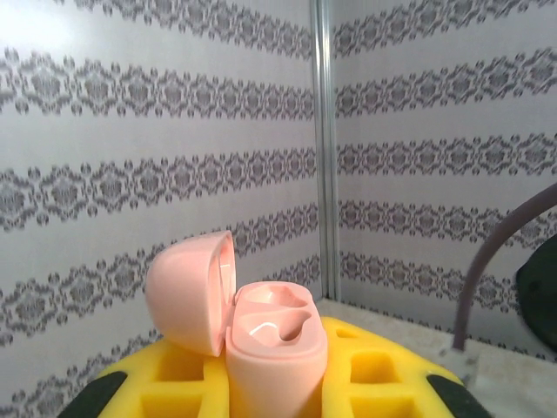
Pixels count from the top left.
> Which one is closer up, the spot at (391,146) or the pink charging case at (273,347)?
pink charging case at (273,347)
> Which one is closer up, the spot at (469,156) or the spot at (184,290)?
spot at (184,290)
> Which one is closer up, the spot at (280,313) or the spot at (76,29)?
spot at (280,313)
